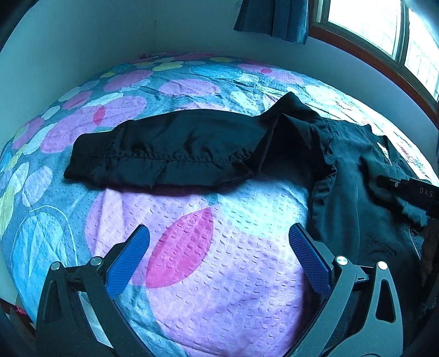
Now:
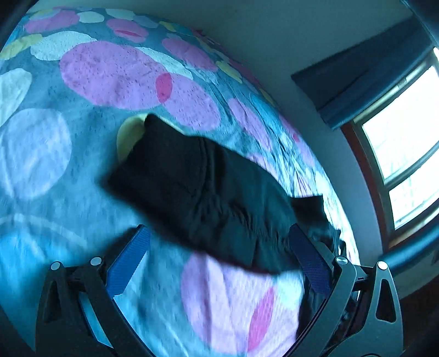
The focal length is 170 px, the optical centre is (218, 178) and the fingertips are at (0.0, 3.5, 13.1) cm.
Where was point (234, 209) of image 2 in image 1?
[134, 151]
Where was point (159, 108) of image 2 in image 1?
[96, 129]
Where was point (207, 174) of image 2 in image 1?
[112, 141]
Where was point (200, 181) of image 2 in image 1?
[106, 148]
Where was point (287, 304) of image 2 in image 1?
[252, 230]
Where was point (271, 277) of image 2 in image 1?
[204, 196]
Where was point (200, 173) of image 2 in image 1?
[107, 144]
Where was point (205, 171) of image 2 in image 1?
[112, 141]
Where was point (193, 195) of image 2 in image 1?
[101, 158]
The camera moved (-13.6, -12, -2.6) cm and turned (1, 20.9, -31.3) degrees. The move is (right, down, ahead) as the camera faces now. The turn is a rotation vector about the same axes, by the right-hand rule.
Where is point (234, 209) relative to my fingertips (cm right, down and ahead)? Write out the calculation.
Same point in image 1: (134, 151)
Lens distortion: large, but it has little effect on this depth
Without the rotation = (134, 151) rotated by (-1, -20.9, 31.3) degrees = (77, 77)
Disparity in x = 77 − 234 = -157 px
Pixels from centre = 77 − 218 = -141 px
Depth = (focal length × move right − pixels from centre × move ahead) / disparity = (170 × (-13.6) − (-141) × (-2.6)) / (-157) = (-2312 − 366.6) / (-157) = -2678.6 / (-157) = 17.1 cm
Right of the camera = (x − centre x) × depth / focal length = (234 − 218) × 17.1 / 170 = 1.6 cm
Down from the camera = (y − centre y) × depth / focal length = (209 − 178) × 17.1 / 170 = 3.1 cm
From the fingertips = (right, down, depth) − fingertips = (1.6, 3.1, 17.1) − (0.0, 3.5, 13.1) = (1.6, -0.4, 4.0) cm
Between the fingers? no
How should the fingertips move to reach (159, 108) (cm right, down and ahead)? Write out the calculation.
Same point in image 1: (96, 129)
Lens distortion: too large to triangulate
Depth by eye ≈ 17.9 cm
Right of the camera ≈ -7.0 cm
Down from the camera ≈ -8.2 cm
From the fingertips = (right, down, depth) − fingertips = (-7.0, -8.2, 17.9) − (0.0, 3.5, 13.1) = (-7.0, -11.7, 4.8) cm
Between the fingers? no
